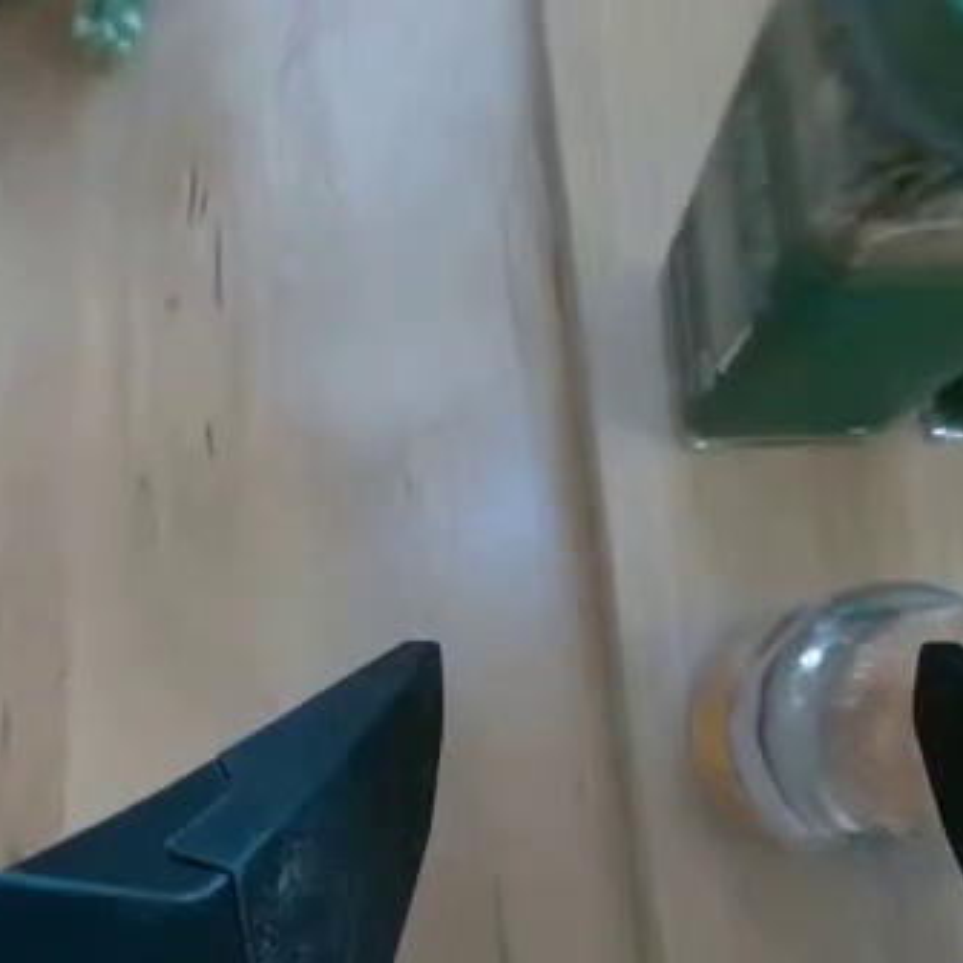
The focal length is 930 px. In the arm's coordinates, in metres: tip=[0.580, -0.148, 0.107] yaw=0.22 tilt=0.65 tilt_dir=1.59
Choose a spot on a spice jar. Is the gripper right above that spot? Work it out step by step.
Spice jar: pixel (803, 731)
Going straight down, the gripper lands at: (573, 728)
Offset right in the picture ~ 0.022 m
Offset up in the picture ~ -0.005 m
Picture right, in the arm's axes = (cos(yaw), sin(yaw)) = (cos(0.22), sin(0.22)) = (0.976, 0.218)
Picture up, in the arm's axes = (-sin(yaw), cos(yaw)) = (-0.218, 0.976)
Move = offset right * picture right + offset up * picture up = 0.022 * (0.976, 0.218) + (-0.005) * (-0.218, 0.976) = (0.023, 0.000) m
New position = tip + move = (0.580, -0.148) + (0.023, 0.000) = (0.603, -0.148) m
Length of the move = sqrt(0.023**2 + 0.000**2) = 0.023 m
Lined up (within 0.02 m)? 0.023 >= 0.02, so no
